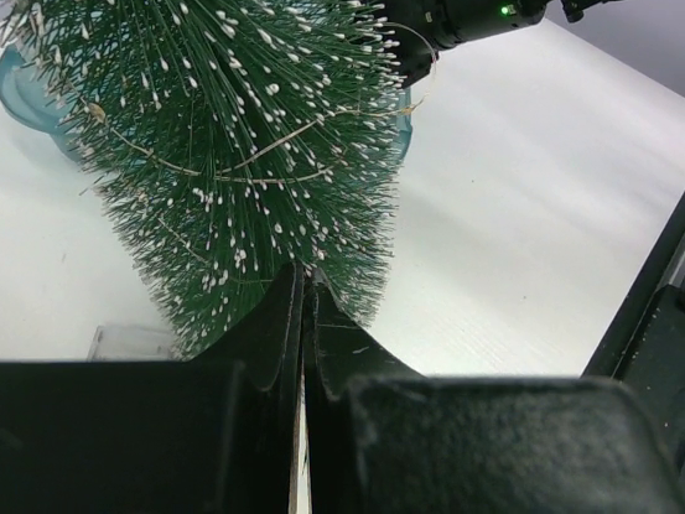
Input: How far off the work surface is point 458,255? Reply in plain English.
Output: Measured up from the work surface, point 458,255 is at 0.000 meters.
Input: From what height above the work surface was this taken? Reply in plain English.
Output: The lens's height over the work surface is 0.384 meters.
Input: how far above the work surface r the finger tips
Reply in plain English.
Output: The fingertips are 0.251 meters off the work surface.
